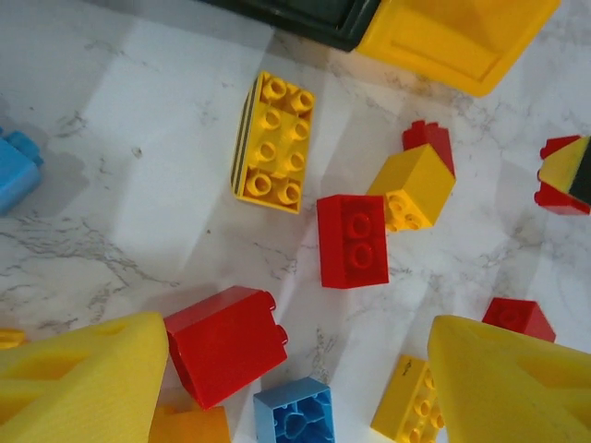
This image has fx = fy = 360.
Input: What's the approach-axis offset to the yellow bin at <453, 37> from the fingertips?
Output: 170 millimeters.
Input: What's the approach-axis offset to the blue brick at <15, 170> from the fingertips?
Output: 33 millimeters.
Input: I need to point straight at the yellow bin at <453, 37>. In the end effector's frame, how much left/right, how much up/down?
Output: Right: 90 millimeters; up: 62 millimeters.
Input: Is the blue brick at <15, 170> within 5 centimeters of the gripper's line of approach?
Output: No.
